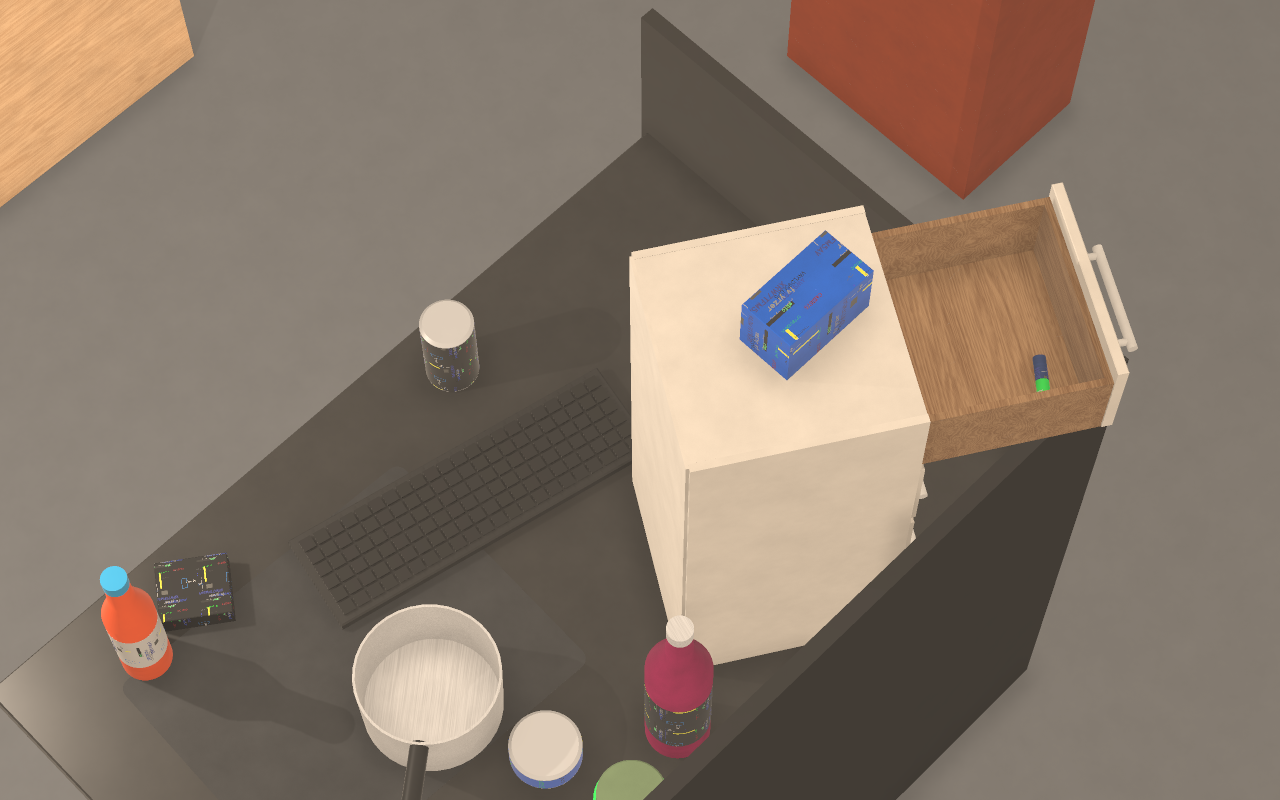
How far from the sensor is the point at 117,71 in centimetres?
424.0

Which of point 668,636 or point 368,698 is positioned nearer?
point 668,636

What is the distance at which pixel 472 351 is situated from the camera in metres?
3.364

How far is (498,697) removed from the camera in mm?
3155

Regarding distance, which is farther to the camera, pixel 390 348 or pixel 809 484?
pixel 390 348

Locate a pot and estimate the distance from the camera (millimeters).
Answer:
(429,689), 3246 millimeters

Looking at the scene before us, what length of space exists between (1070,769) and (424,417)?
1075 millimetres

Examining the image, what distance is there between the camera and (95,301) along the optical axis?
4.178 m

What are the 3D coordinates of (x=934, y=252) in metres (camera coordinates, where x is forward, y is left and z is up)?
(2.992, -0.316, 0.158)

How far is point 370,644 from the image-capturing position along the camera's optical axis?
3.197m

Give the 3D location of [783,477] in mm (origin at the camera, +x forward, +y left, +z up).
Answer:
(2837, -146, -79)

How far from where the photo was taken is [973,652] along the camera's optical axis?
353.2 cm

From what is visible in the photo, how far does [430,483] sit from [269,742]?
1.208 feet

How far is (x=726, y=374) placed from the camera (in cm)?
282.5

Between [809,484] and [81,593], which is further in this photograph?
[81,593]

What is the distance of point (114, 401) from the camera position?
4.102 meters

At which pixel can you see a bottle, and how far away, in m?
[678,691], 3.036 m

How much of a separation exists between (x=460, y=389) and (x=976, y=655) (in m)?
0.745

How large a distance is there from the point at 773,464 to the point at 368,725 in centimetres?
64.4
